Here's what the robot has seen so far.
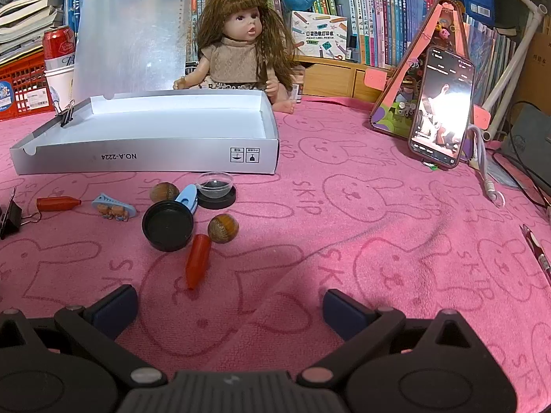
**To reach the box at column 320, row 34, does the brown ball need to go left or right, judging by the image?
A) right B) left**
A

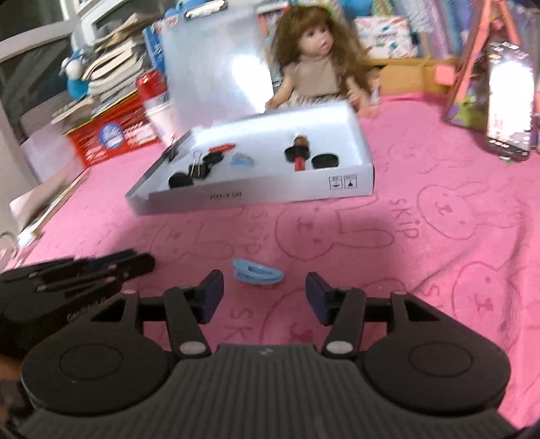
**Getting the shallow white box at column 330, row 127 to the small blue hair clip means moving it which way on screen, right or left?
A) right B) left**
B

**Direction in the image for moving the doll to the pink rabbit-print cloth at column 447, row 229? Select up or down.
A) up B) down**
B

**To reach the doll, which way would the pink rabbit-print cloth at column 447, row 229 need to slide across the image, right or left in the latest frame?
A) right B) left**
B

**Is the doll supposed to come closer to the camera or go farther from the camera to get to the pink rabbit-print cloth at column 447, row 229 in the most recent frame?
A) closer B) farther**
A

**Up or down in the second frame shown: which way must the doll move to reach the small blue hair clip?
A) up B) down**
B

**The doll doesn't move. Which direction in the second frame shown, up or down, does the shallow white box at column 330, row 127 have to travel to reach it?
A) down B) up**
B

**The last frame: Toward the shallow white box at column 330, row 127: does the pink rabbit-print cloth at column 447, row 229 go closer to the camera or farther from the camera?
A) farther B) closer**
A

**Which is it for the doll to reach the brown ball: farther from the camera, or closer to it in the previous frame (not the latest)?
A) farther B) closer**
B

